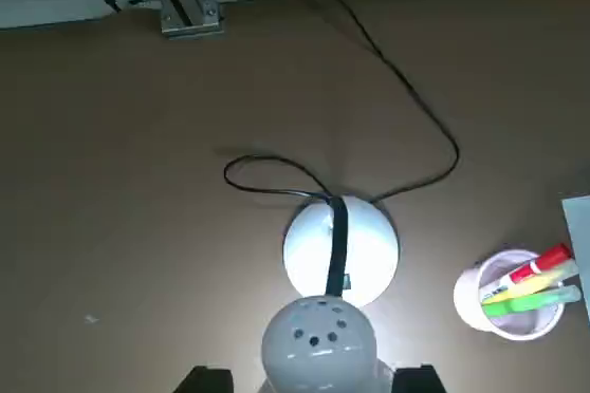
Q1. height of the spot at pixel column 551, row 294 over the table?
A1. 0.102 meters.

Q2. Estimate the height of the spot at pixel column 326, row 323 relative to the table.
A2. 0.325 meters.

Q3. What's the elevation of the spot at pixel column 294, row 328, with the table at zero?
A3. 0.326 meters.

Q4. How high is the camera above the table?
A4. 0.501 meters.

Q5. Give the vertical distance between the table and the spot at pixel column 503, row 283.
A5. 0.070 meters.

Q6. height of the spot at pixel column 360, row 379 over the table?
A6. 0.315 meters.

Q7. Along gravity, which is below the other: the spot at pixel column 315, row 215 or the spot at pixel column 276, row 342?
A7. The spot at pixel column 315, row 215.

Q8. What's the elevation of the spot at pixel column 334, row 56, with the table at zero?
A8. 0.000 meters.

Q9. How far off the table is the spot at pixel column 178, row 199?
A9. 0.000 meters.

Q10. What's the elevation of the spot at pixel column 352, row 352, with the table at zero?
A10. 0.323 meters.

